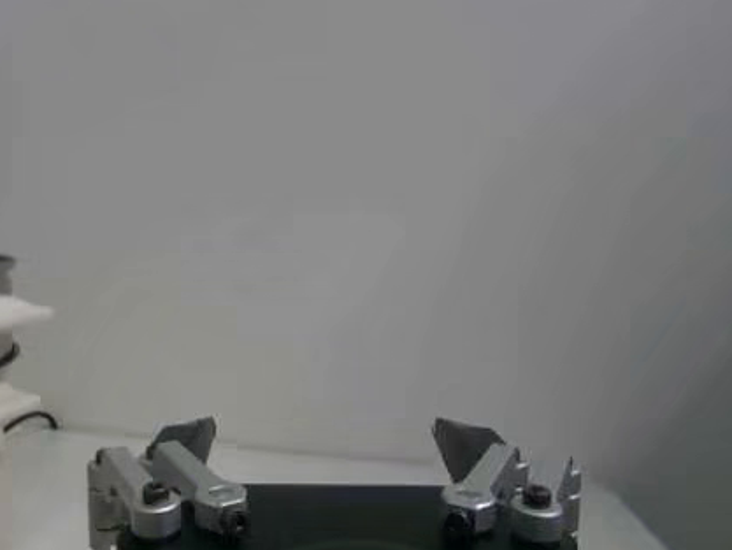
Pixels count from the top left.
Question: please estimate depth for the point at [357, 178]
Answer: 639 mm

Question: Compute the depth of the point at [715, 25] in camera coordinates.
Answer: 631 mm

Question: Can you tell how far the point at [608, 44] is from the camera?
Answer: 631 mm

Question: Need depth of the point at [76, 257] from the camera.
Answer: 647 mm

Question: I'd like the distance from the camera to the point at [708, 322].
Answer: 657 mm

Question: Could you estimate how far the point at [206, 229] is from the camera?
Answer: 644 mm

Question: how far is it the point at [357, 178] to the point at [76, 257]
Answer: 343 mm

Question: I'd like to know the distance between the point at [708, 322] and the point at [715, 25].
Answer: 304 mm

